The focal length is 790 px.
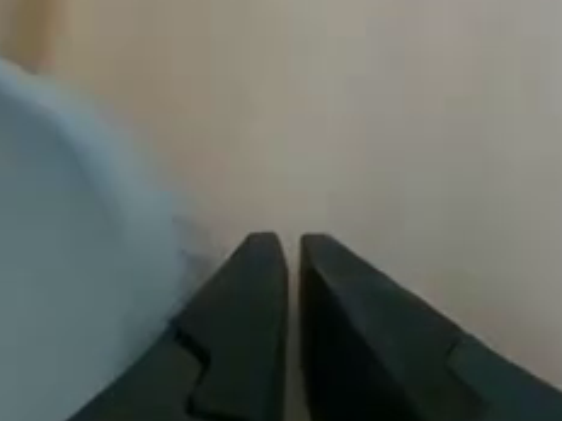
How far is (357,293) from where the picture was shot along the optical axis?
8.7 centimetres

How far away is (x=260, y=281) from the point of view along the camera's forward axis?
8.9 cm

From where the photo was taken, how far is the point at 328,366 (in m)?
0.088

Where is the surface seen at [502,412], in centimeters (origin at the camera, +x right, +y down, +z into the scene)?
(1.7, 1.5, 6.4)

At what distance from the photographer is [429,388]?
0.067 m

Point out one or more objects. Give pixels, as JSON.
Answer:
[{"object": "pale slide", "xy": [141, 209]}]

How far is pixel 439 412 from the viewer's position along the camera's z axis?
0.209ft

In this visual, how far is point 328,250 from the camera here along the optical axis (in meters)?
0.100

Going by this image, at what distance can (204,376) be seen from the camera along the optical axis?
0.067m

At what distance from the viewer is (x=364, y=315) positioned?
3.20 inches
